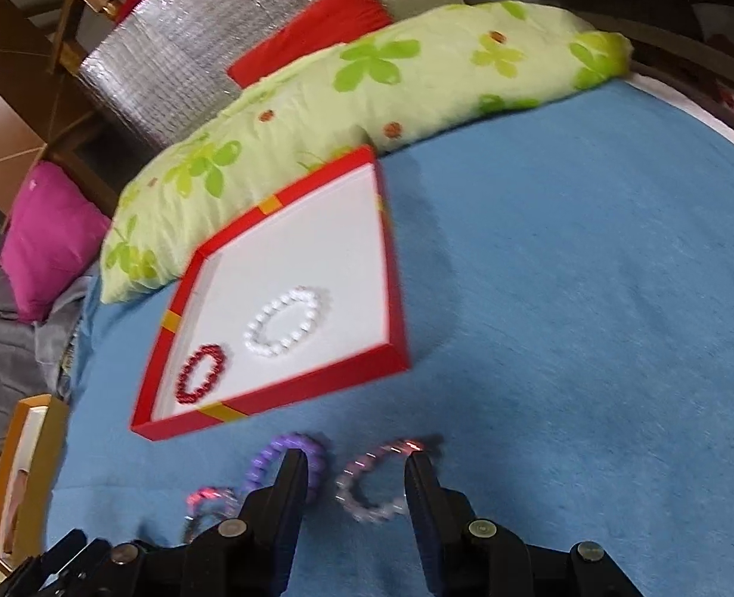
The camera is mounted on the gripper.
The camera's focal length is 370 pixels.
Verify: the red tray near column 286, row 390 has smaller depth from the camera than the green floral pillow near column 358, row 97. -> yes
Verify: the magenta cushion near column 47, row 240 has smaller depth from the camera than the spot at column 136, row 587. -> no
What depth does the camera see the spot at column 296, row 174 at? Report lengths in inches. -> 15.7in
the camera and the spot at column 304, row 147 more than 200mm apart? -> yes
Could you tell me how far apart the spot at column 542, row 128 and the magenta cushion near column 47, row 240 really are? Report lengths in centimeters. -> 101.8cm
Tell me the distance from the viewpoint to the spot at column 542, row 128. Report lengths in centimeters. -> 31.3cm
